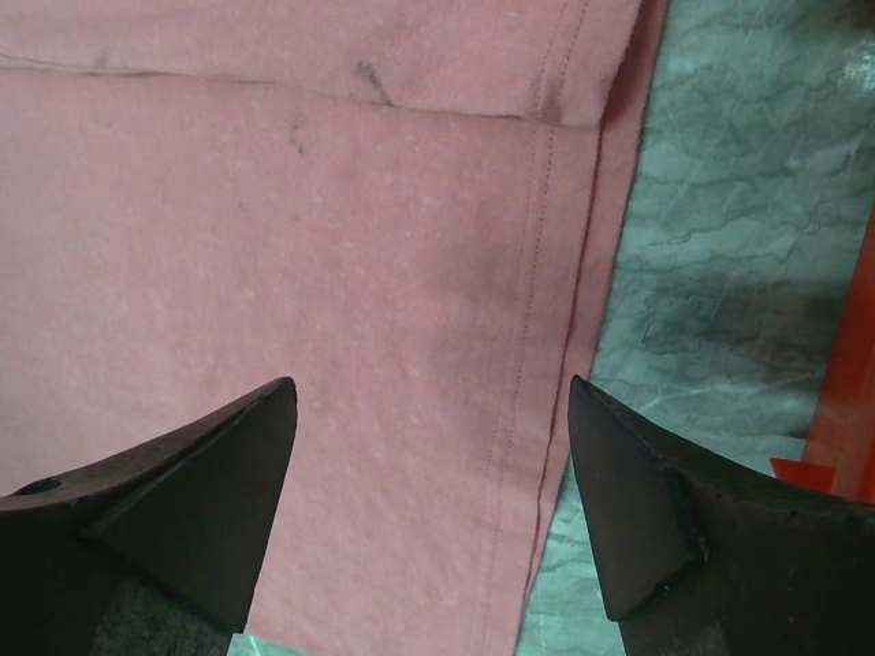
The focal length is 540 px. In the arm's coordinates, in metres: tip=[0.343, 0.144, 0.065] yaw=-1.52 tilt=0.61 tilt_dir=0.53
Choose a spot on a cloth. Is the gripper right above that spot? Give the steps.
Cloth: at (216, 233)
Where the gripper would land: (480, 330)
Gap right in the picture ≈ -0.110 m
Gap up in the picture ≈ 0.032 m
Picture right, in the arm's axes = (cos(yaw), sin(yaw)) = (cos(-1.52), sin(-1.52)) = (0.051, -0.999)
Picture up, in the arm's axes = (-sin(yaw), cos(yaw)) = (0.999, 0.051)
Move = gap right × picture right + gap up × picture up = -0.110 × (0.051, -0.999) + 0.032 × (0.999, 0.051) = (0.026, 0.112) m
Target = tip + move = (0.343, 0.144) + (0.026, 0.112) = (0.369, 0.256) m
Distance to move = √(0.026² + 0.112²) = 0.115 m
Lined up (within 0.02 m)? 0.115 ≥ 0.02, so no
